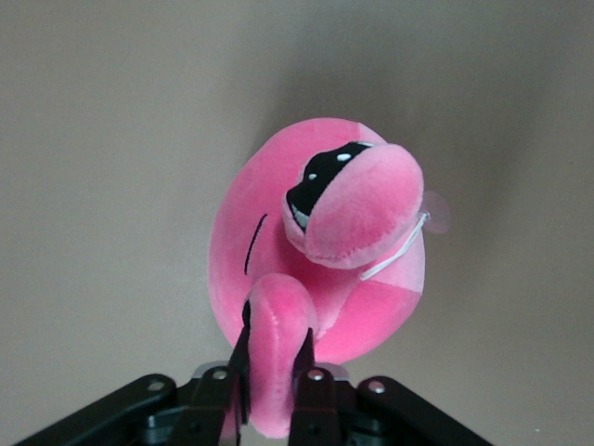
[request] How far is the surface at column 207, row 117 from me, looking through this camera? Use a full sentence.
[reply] From where the picture was taken, the surface at column 207, row 117 is about 0.307 metres away.
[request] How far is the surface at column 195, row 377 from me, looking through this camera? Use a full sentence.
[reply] From where the picture was taken, the surface at column 195, row 377 is about 0.126 metres away.
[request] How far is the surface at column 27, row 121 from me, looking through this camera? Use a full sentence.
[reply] From where the picture was taken, the surface at column 27, row 121 is about 0.301 metres away.
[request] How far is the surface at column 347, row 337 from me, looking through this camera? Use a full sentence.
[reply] From where the picture was taken, the surface at column 347, row 337 is about 0.185 metres away.
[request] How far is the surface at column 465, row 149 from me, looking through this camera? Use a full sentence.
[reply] From where the picture was taken, the surface at column 465, row 149 is about 0.321 metres away.
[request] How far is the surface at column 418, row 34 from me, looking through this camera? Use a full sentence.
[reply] From where the picture was taken, the surface at column 418, row 34 is about 0.305 metres away.
